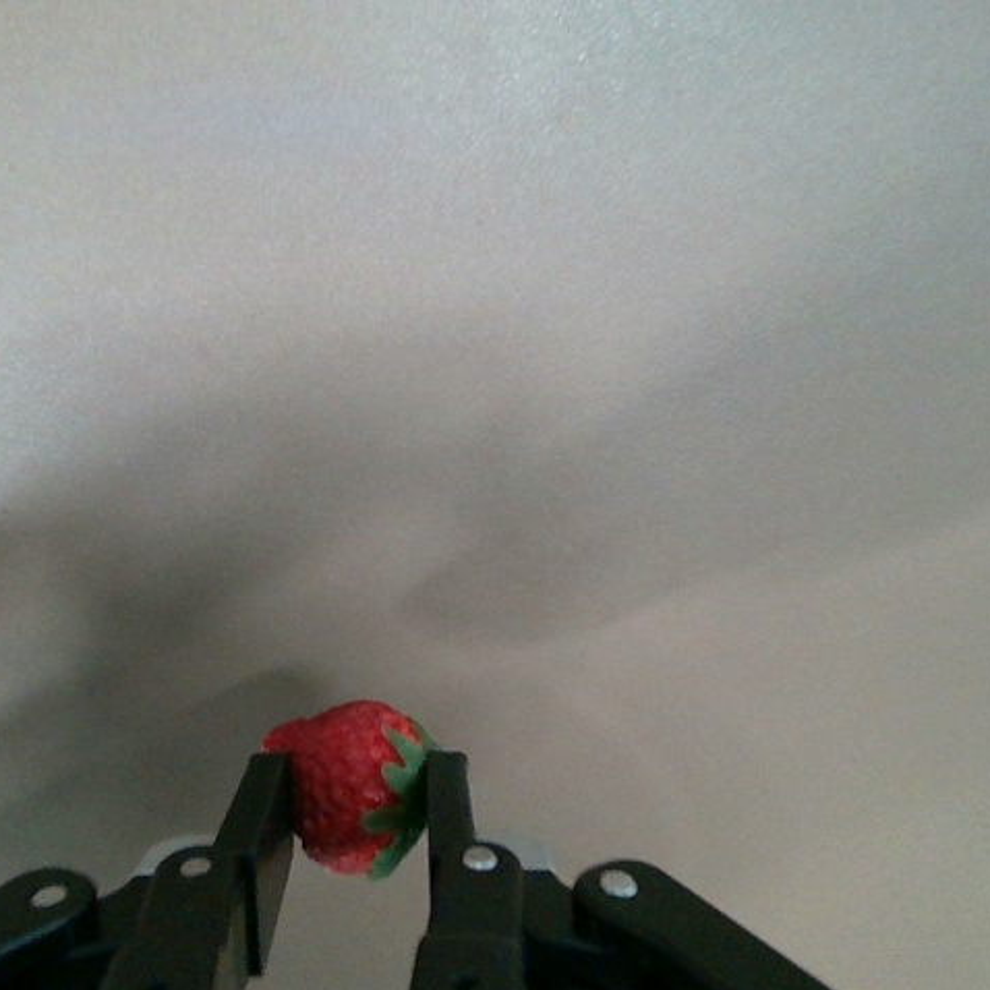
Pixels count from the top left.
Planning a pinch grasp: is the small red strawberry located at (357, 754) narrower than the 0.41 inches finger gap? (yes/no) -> No
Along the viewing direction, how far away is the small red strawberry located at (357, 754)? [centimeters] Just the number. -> 14.8
